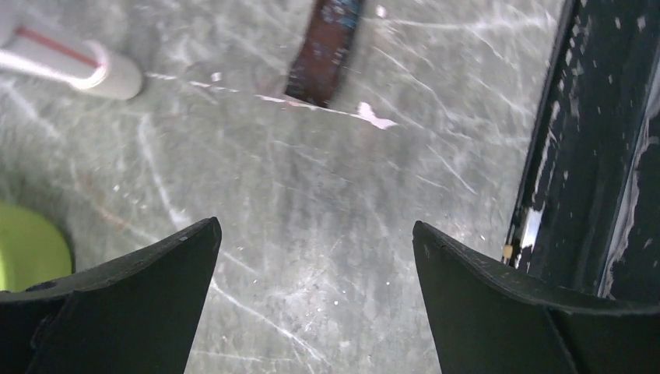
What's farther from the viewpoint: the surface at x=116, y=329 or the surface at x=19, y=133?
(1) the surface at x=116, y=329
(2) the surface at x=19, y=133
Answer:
2
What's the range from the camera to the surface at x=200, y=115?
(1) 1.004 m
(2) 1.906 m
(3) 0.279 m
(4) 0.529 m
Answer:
3
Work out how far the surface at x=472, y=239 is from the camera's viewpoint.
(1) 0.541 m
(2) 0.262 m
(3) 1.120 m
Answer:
2
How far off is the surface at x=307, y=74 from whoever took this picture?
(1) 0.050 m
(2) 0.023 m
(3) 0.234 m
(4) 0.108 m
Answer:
3
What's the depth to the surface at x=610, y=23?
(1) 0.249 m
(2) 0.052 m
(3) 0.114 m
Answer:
1
